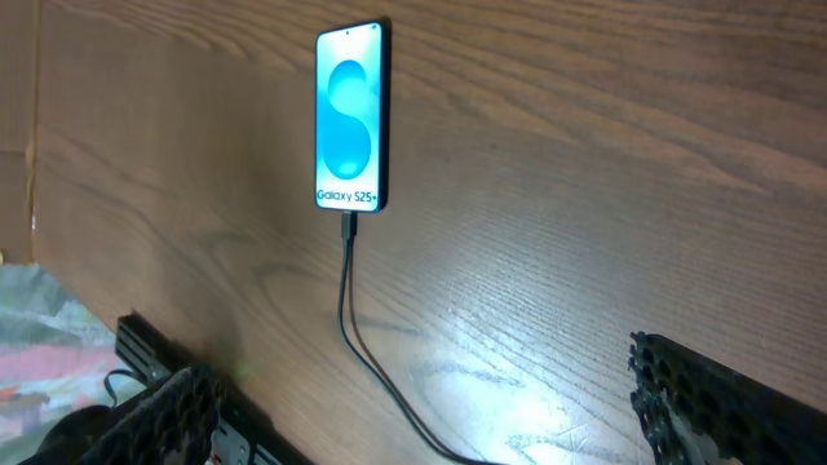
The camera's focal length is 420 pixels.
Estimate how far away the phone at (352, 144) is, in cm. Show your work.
True size: about 15.5 cm
Opposite edges: (352, 26), (352, 209)
Size in the image = 209 - 26 = 183 px
Depth = focal length * true size / size in the image = 420 * 15.5 / 183 = 35.6 cm
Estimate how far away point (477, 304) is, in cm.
32.5
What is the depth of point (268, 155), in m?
0.429
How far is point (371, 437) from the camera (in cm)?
39.4
